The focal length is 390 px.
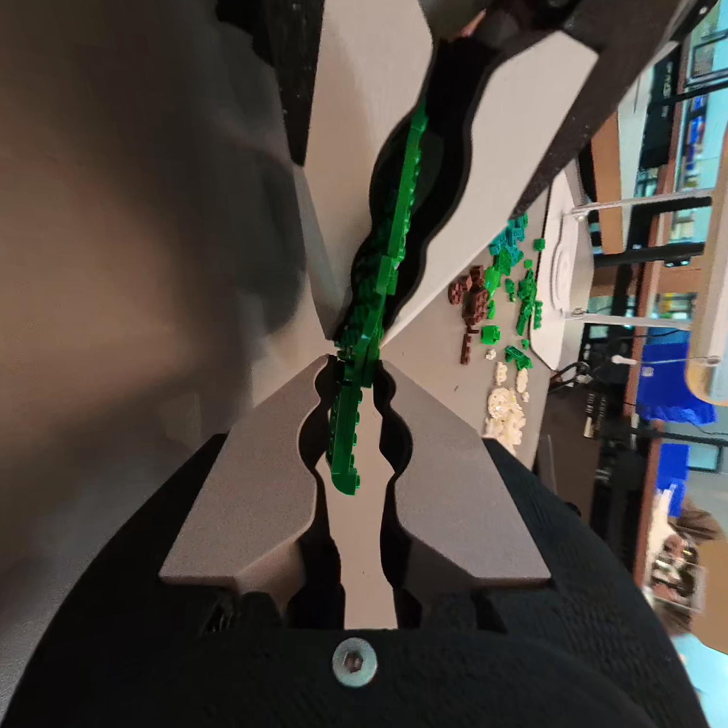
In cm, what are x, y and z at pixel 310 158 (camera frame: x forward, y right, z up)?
(10.1, -1.4, 5.1)

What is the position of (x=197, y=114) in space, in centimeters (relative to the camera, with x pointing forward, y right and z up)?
(13.0, -5.3, 7.9)

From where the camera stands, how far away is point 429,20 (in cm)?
11.1

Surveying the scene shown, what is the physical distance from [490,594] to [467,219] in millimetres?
99

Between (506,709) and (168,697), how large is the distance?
41 mm

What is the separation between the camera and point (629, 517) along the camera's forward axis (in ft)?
4.833

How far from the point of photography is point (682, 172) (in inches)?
141.19

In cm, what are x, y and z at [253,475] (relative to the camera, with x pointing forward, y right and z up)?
(8.2, -2.4, -2.5)

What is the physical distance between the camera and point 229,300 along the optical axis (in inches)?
5.53

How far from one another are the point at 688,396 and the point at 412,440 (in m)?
1.943

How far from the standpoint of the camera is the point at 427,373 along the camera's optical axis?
26.4 cm

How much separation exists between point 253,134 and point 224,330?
0.235 feet

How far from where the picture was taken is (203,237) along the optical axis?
0.433 ft

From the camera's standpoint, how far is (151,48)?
0.118m

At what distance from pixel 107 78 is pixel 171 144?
20mm

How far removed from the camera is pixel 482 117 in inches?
4.00

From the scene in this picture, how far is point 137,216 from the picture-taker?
11.6 cm

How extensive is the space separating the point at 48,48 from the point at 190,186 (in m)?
0.041
